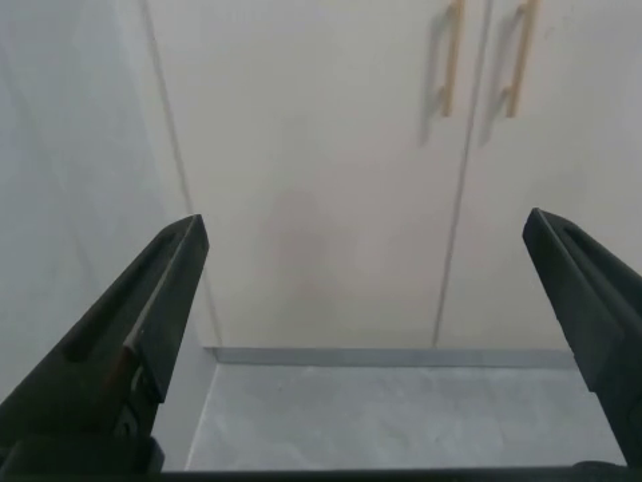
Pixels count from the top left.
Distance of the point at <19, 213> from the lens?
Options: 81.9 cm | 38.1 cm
38.1 cm
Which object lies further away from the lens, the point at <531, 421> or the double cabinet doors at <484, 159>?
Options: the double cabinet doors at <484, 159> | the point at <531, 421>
the point at <531, 421>
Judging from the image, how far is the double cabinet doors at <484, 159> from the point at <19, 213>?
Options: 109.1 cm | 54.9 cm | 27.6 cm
54.9 cm
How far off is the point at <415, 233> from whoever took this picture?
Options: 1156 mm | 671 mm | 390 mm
671 mm
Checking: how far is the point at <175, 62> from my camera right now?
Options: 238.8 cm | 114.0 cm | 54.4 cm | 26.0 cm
54.4 cm
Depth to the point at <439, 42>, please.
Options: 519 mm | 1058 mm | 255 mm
519 mm
